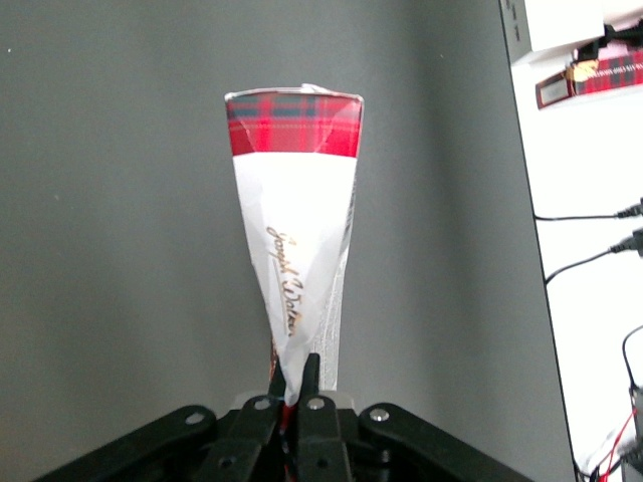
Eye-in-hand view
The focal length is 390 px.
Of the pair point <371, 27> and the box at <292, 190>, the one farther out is point <371, 27>.
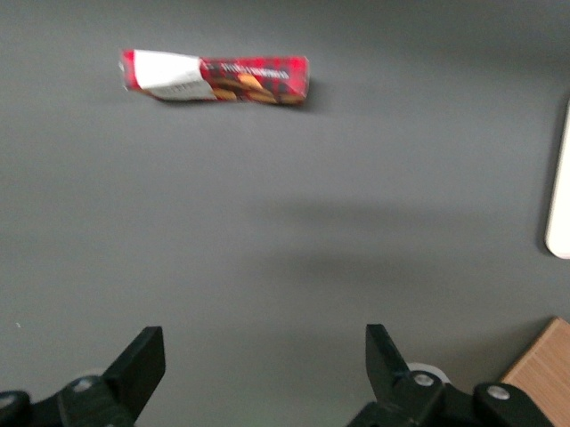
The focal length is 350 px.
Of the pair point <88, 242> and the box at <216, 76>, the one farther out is point <88, 242>.
